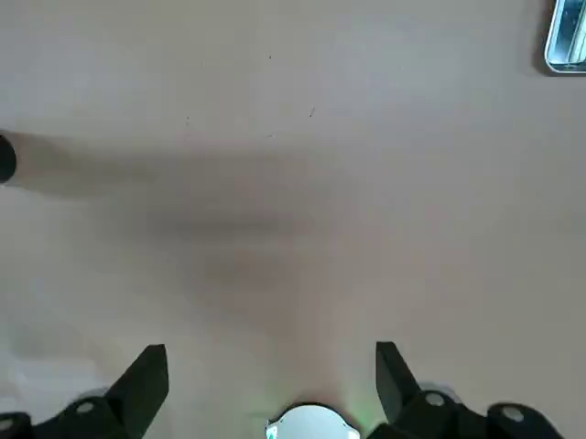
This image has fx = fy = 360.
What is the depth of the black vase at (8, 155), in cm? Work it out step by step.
True span ≈ 6.5 cm
Endpoints: (8, 141), (8, 180)
Span in the image = 180 - 141 = 39 px
Depth = focal length × true span / span in the image = 360 × 6.5 / 39 = 60.0 cm
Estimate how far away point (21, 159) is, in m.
0.59
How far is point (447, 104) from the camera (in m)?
0.51
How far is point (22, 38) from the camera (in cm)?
53.2
